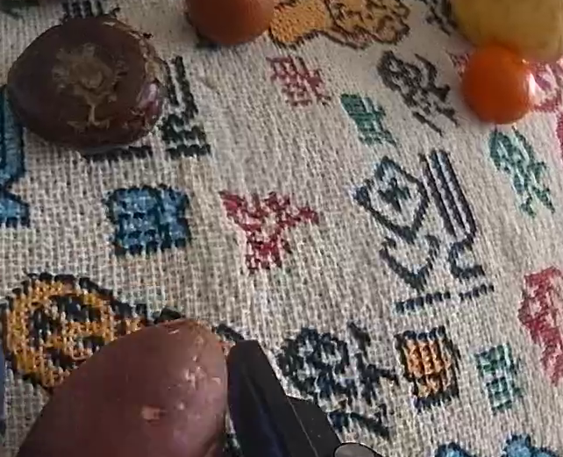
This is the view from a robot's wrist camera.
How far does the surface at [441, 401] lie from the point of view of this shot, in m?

0.154 m

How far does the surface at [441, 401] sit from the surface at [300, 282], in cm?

5.8 cm

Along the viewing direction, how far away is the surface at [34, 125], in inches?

5.2 in

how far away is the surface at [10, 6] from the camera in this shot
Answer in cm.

16.1 cm

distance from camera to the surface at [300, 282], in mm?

153 mm

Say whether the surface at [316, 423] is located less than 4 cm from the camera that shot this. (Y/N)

N

